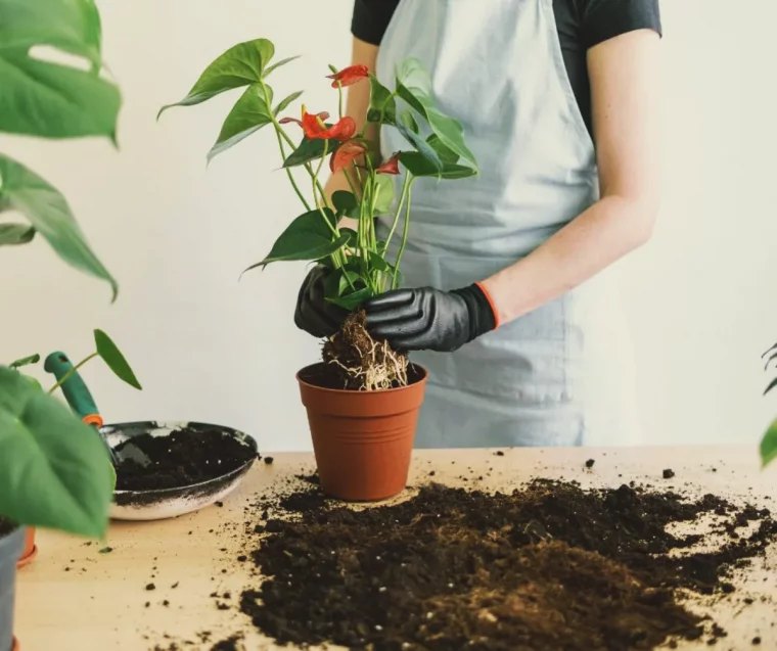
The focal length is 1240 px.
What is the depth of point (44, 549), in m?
1.30
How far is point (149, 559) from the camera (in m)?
1.28
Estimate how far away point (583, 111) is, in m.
1.74
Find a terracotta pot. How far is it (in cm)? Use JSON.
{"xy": [362, 435], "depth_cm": 139.3}
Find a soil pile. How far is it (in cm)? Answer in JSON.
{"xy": [181, 459], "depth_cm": 144.7}
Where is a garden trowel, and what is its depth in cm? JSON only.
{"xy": [88, 406], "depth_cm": 140.2}
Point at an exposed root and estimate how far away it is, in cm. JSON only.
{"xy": [364, 358], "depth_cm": 139.5}
